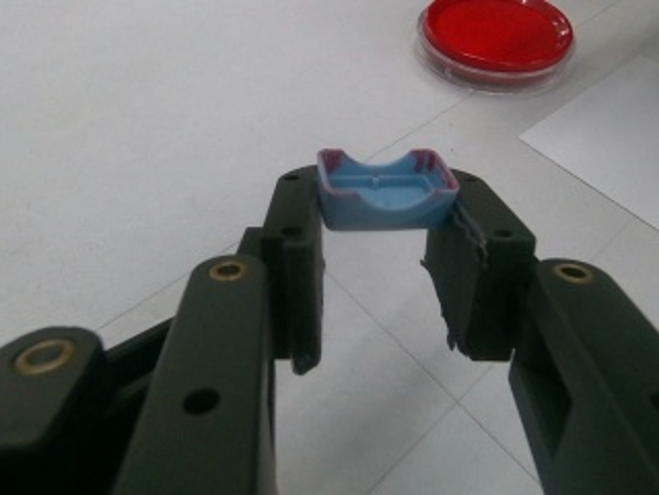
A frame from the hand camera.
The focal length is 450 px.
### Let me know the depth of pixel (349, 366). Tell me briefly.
About 13.9 centimetres.

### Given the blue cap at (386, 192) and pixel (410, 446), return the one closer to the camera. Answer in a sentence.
The blue cap at (386, 192) is nearer the lens.

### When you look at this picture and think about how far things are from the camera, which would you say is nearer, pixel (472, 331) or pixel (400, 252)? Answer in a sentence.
Pixel (472, 331) is nearer.

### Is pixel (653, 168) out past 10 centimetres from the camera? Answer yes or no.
Yes

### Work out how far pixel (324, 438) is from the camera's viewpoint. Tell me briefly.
12.7 centimetres.

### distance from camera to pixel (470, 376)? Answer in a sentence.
The camera is 13.6 centimetres from pixel (470, 376).

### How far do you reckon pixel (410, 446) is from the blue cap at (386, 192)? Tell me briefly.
approx 8.2 centimetres

